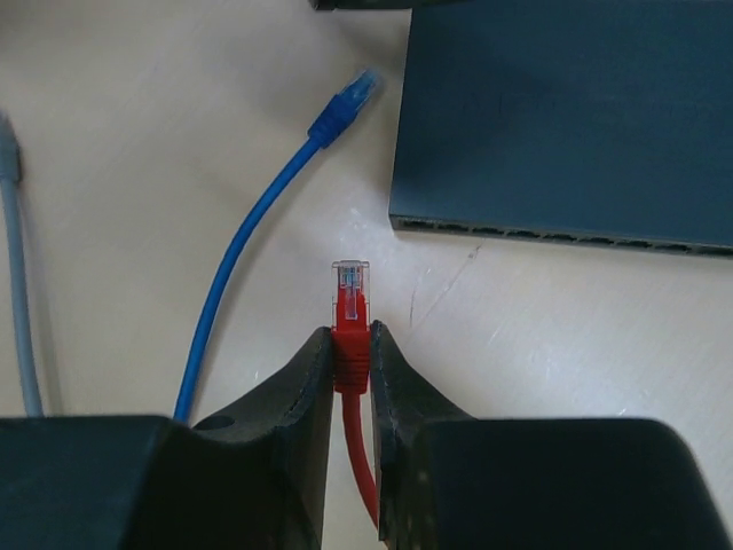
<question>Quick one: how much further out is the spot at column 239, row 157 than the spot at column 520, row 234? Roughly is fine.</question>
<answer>I'd say 31 millimetres.</answer>
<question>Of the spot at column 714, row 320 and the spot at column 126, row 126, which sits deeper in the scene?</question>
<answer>The spot at column 126, row 126 is the more distant one.</answer>
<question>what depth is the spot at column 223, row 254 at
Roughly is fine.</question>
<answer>It's roughly 208 millimetres from the lens.</answer>
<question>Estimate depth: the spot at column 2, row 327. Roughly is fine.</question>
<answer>It's 228 millimetres away.</answer>
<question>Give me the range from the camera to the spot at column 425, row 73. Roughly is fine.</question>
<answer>Roughly 193 millimetres from the viewpoint.</answer>
